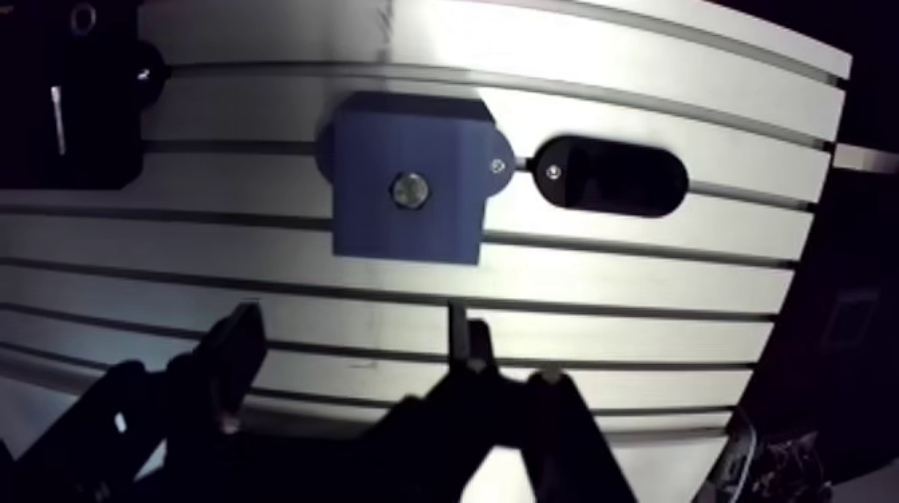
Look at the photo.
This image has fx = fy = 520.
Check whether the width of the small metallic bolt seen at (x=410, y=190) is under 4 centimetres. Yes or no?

yes

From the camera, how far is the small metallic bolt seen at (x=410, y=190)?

about 9.4 inches

